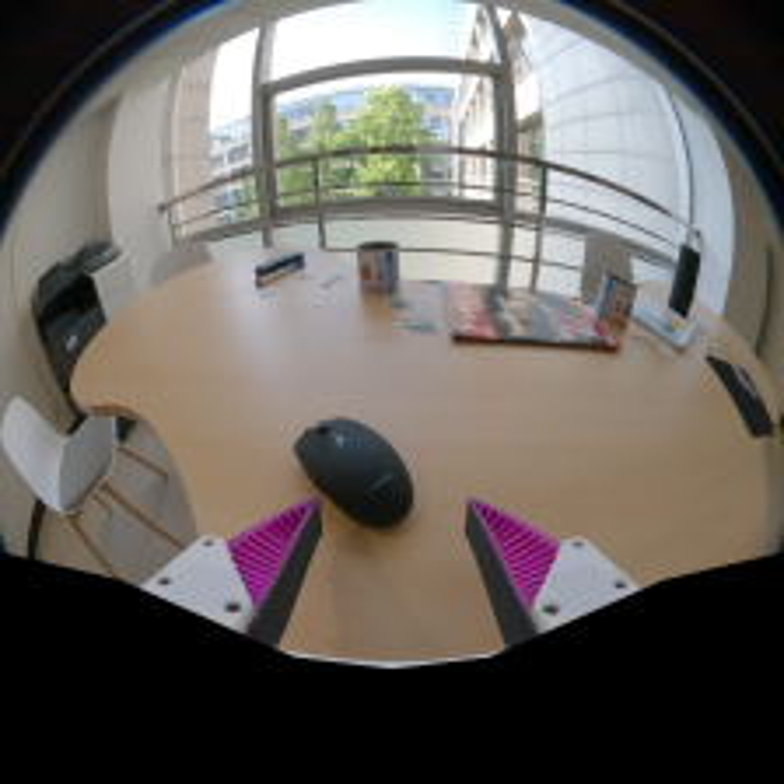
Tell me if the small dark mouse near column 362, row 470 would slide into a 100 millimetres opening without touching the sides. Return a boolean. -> true
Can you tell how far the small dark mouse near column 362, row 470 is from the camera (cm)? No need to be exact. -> 20 centimetres
